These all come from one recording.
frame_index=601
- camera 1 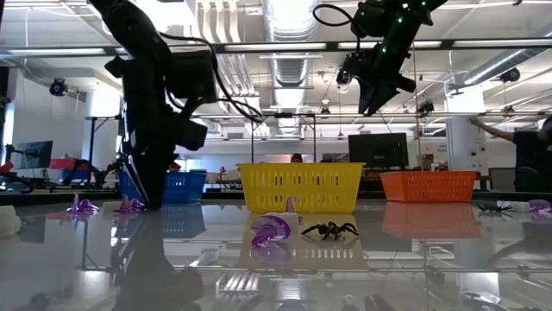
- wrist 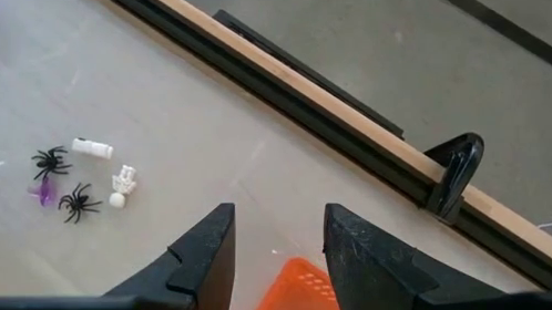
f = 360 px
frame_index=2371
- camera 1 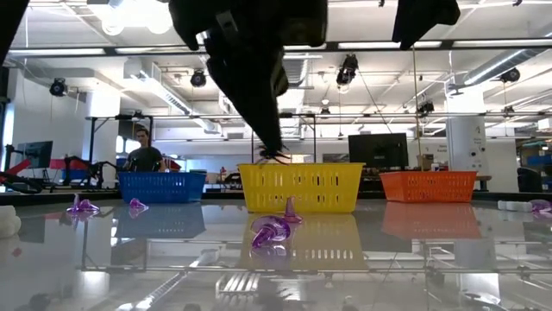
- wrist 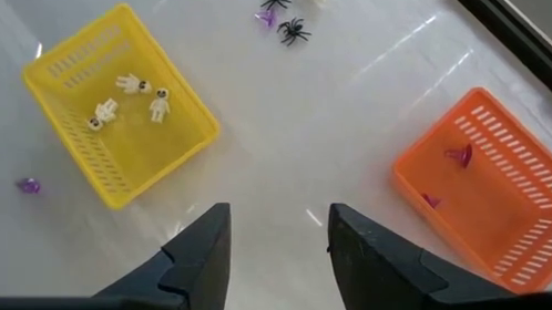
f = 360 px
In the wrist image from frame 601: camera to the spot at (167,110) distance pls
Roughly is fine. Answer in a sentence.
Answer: Its depth is about 31 cm.
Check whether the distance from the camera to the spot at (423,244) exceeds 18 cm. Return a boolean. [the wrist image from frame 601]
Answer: True
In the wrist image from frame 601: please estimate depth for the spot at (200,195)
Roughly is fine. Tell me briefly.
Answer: Roughly 30 cm.
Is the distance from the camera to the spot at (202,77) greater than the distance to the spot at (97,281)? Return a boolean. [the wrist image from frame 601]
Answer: True
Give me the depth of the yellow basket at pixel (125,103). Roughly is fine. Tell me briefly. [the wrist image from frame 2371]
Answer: 35 cm from the camera.
